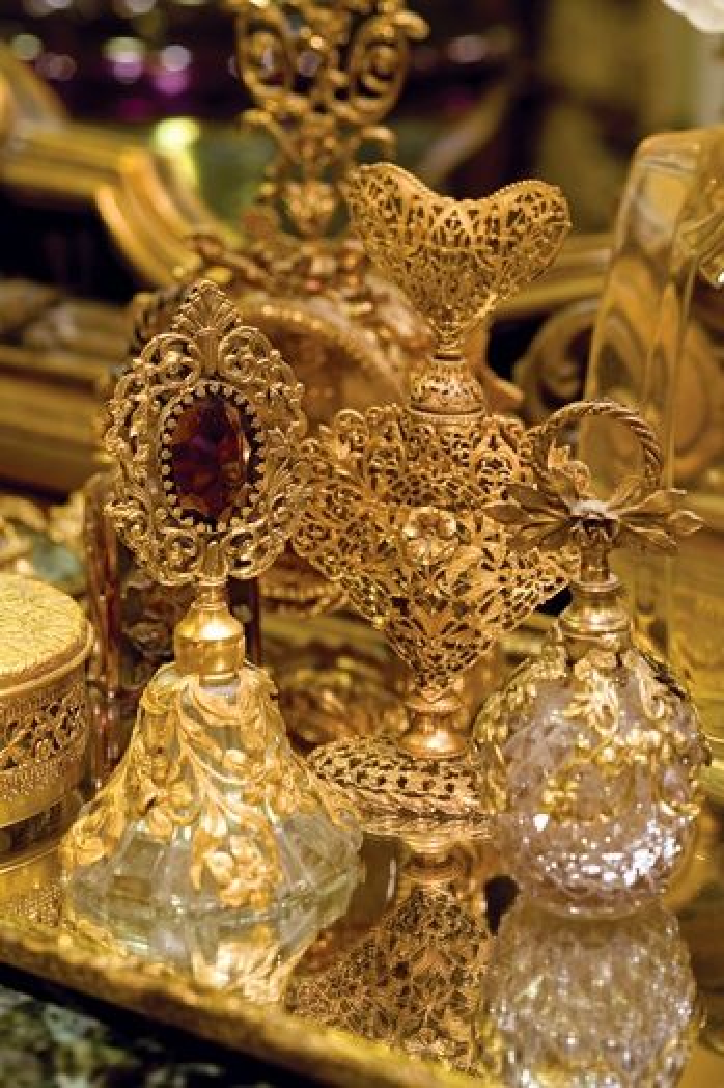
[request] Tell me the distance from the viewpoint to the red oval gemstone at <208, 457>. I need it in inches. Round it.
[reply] 34 inches.
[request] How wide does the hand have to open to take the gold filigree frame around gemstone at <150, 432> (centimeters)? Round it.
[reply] 5 centimeters.
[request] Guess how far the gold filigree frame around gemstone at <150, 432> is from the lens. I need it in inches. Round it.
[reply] 34 inches.
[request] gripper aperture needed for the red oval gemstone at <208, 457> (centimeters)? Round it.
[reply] 2 centimeters.
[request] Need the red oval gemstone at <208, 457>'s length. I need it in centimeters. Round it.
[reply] 3 centimeters.
